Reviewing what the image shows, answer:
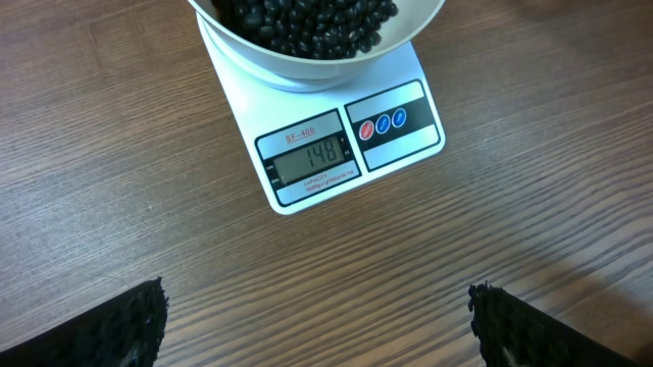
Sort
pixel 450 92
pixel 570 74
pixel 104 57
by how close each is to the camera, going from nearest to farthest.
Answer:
pixel 104 57
pixel 450 92
pixel 570 74

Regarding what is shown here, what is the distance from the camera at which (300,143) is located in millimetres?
249

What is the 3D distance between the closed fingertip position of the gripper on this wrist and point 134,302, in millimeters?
48

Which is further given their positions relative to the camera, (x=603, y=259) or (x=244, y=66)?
(x=603, y=259)

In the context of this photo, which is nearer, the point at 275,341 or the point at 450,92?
the point at 275,341

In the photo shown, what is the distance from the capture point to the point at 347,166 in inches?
10.09

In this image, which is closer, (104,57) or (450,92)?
(104,57)

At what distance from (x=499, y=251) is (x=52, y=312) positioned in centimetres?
35.3

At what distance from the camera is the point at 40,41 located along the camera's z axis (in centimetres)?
24.5

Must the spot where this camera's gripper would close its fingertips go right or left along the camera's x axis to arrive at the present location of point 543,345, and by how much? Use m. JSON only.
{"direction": "right", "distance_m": 0.048}

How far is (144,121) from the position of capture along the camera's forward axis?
0.25 m

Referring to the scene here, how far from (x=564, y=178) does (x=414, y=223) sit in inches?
6.05

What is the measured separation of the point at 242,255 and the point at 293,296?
0.05 m

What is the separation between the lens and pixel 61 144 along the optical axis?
24.2cm

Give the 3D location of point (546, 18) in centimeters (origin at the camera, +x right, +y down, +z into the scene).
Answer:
(21.0, -15.9, 31.4)

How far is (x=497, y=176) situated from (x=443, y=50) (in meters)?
0.12

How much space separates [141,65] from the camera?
0.25m

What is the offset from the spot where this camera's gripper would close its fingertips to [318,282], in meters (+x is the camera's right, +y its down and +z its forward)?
(-0.006, 0.045, 0.169)

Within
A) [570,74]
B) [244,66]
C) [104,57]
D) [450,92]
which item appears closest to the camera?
[244,66]

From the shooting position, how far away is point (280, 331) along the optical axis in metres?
0.26

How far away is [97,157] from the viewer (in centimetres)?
24.5

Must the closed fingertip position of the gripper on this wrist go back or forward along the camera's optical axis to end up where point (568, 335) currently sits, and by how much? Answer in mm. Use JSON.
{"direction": "back", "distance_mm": 27}

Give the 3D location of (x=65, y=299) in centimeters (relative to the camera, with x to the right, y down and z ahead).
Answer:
(-18.8, 8.3, 23.5)

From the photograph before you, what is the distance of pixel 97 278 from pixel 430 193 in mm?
267

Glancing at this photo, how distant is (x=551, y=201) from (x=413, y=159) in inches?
5.70

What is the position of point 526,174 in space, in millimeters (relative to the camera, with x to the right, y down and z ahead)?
(181, -9, 299)

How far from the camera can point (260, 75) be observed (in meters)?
0.23
